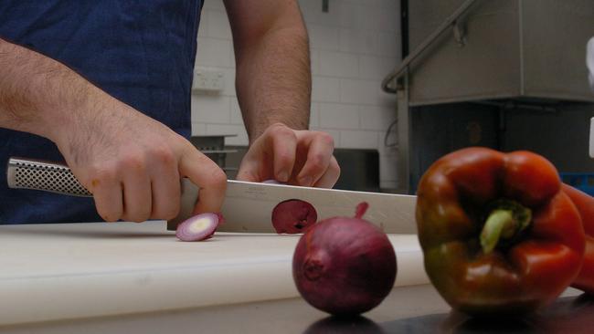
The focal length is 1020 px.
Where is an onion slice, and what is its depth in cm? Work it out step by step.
Position in the image: (197, 227)
Opposite edges: (175, 235), (218, 219)
Apparent size = √((218 − 175)² + (235 − 219)²) = 46 px
Physical size ≈ 3.7 cm
Depth = focal length × physical size ÷ apparent size = 1020 × 3.7 ÷ 46 = 82.0 cm
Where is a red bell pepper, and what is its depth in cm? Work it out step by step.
Position in the image: (498, 232)
Opposite edges: (440, 159), (553, 299)
Apparent size = √((553 − 440)² + (299 − 159)²) = 180 px
Physical size ≈ 9.6 cm
Depth = focal length × physical size ÷ apparent size = 1020 × 9.6 ÷ 180 = 54.4 cm
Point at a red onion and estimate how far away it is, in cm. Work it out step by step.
Position in the image: (344, 265)
Opposite edges: (294, 280), (393, 249)
Apparent size = √((393 − 294)² + (280 − 249)²) = 104 px
Physical size ≈ 5.6 cm
Depth = focal length × physical size ÷ apparent size = 1020 × 5.6 ÷ 104 = 54.9 cm
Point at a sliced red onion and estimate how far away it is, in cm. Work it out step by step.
Position in the image: (293, 216)
Opposite edges: (272, 220), (316, 213)
Apparent size = √((316 − 272)² + (220 − 213)²) = 45 px
Physical size ≈ 3.9 cm
Depth = focal length × physical size ÷ apparent size = 1020 × 3.9 ÷ 45 = 88.4 cm
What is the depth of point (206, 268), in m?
0.639
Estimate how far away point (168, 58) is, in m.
1.139
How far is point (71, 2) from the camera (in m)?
1.087
